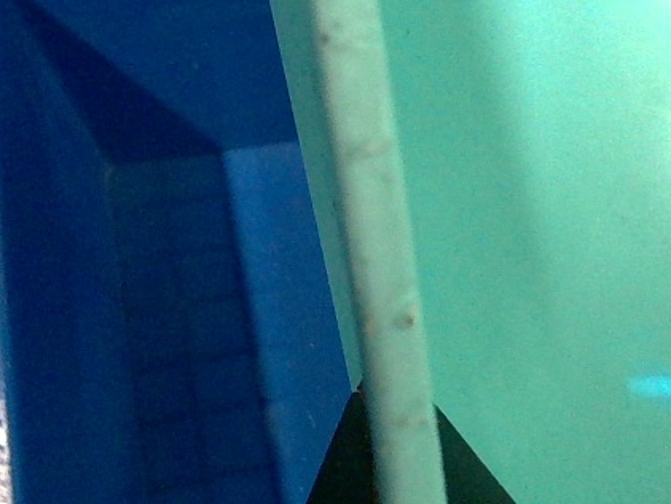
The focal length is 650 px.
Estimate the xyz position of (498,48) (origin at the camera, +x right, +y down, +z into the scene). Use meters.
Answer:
(0.039, -0.049, 0.156)

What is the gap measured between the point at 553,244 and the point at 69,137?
23.4 cm

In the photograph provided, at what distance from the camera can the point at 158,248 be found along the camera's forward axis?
15.01 inches

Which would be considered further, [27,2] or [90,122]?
[90,122]

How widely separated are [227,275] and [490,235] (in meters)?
0.251

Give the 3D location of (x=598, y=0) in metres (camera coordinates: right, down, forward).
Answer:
(0.065, -0.063, 0.162)

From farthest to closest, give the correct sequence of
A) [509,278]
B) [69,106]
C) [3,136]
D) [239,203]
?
[239,203]
[69,106]
[3,136]
[509,278]

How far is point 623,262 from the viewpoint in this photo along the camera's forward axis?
6.24 inches

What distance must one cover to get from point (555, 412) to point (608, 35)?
94 mm

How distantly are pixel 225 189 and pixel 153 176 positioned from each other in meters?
0.043

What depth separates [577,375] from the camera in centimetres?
15.3

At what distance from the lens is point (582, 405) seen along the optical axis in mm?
153

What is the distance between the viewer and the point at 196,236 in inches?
15.19

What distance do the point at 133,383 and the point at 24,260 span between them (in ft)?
0.515

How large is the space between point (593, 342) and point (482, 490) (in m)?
0.091

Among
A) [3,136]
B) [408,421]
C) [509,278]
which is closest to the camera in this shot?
[408,421]

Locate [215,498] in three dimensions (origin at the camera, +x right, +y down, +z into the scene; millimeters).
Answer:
(-64, 132, 343)

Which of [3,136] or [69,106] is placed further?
[69,106]

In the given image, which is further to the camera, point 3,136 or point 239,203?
point 239,203

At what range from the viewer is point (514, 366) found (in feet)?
0.492

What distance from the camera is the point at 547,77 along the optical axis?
6.24 inches

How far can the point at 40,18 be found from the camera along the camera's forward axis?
0.257m

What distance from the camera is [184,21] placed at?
27.4cm
